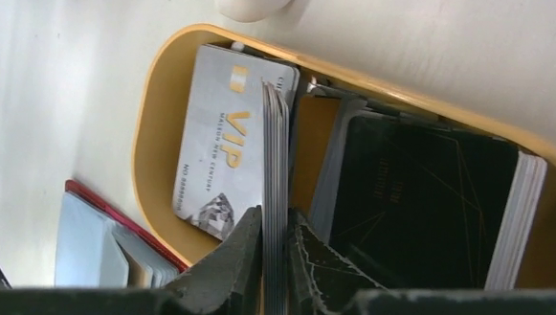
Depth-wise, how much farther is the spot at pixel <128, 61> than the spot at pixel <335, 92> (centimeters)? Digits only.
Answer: 12.2
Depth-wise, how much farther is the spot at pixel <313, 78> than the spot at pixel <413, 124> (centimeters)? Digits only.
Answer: 2.4
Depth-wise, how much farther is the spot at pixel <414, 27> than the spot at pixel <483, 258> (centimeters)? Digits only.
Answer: 3.7
